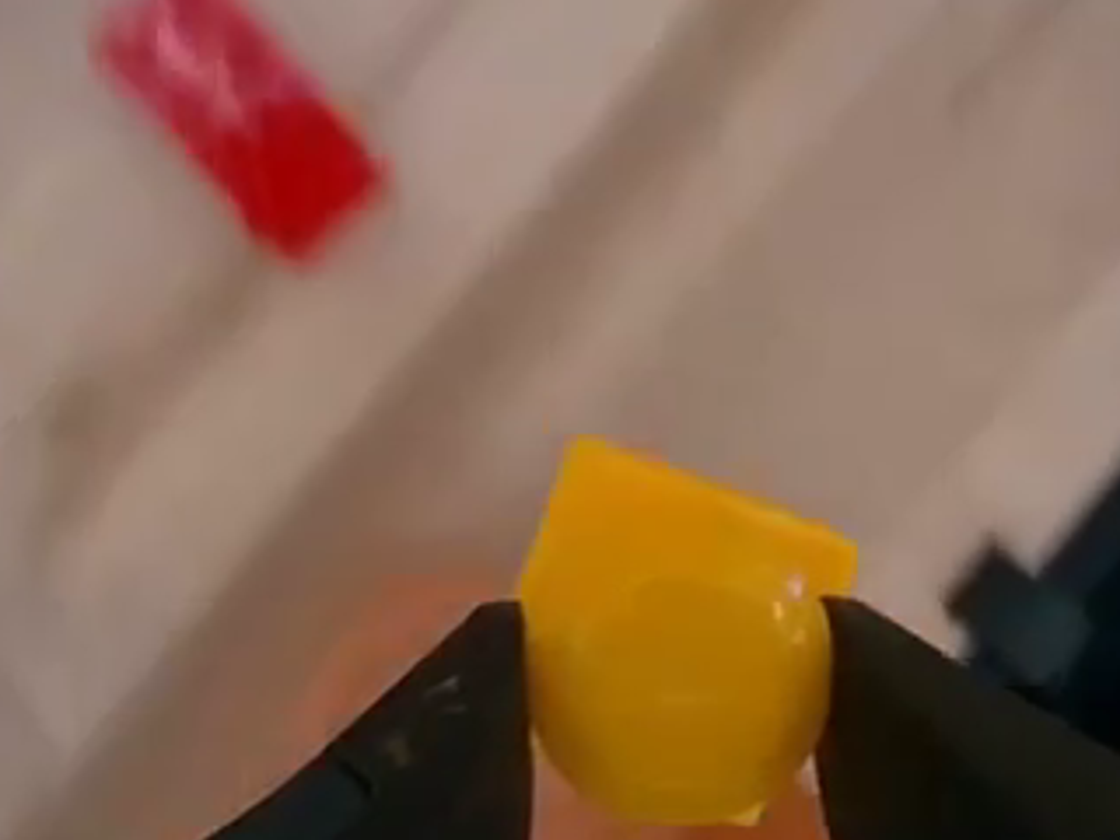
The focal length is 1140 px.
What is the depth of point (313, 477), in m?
0.29
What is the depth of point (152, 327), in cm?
26.6
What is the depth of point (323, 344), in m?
0.28
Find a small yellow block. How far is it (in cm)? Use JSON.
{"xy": [673, 656], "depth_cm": 9.5}
